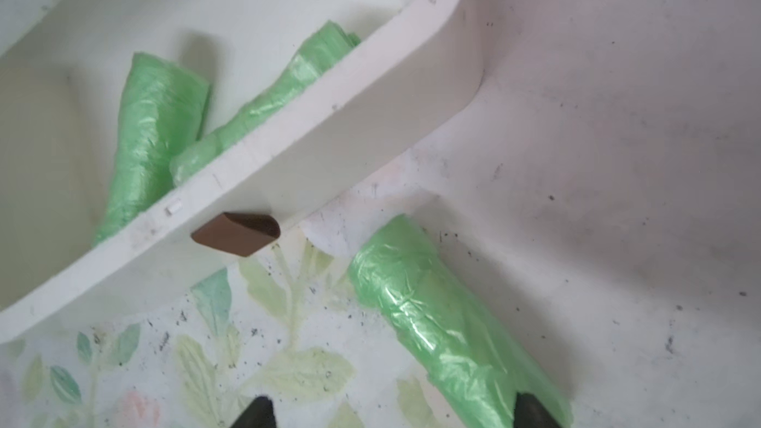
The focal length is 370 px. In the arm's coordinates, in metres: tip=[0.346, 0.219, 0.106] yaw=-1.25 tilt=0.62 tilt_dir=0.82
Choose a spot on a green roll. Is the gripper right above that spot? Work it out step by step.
Green roll: at (433, 330)
Where the gripper would land: (440, 343)
Gap right in the picture ≈ -0.003 m
Gap up in the picture ≈ 0.005 m
Picture right, in the arm's axes = (cos(yaw), sin(yaw)) = (cos(-1.25), sin(-1.25)) = (0.315, -0.949)
Picture up, in the arm's axes = (-sin(yaw), cos(yaw)) = (0.949, 0.315)
Move = gap right · picture right + gap up · picture up = -0.003 · (0.315, -0.949) + 0.005 · (0.949, 0.315) = (0.004, 0.004) m
Target = tip + move = (0.346, 0.219) + (0.004, 0.004) = (0.350, 0.223) m
Distance to move = √(0.004² + 0.004²) = 0.006 m
Lined up (within 0.02 m)? 0.006 < 0.02, so yes
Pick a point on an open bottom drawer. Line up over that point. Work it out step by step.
Open bottom drawer: at (330, 124)
Where the gripper would land: (440, 343)
Gap right in the picture ≈ -0.032 m
Gap up in the picture ≈ 0.078 m
Picture right, in the arm's axes = (cos(yaw), sin(yaw)) = (cos(-1.25), sin(-1.25)) = (0.315, -0.949)
Picture up, in the arm's axes = (-sin(yaw), cos(yaw)) = (0.949, 0.315)
Move = gap right · picture right + gap up · picture up = -0.032 · (0.315, -0.949) + 0.078 · (0.949, 0.315) = (0.064, 0.055) m
Target = tip + move = (0.346, 0.219) + (0.064, 0.055) = (0.410, 0.274) m
Distance to move = √(0.064² + 0.055²) = 0.084 m
Lined up before moving (within 0.02 m)? 0.084 ≥ 0.02, so no
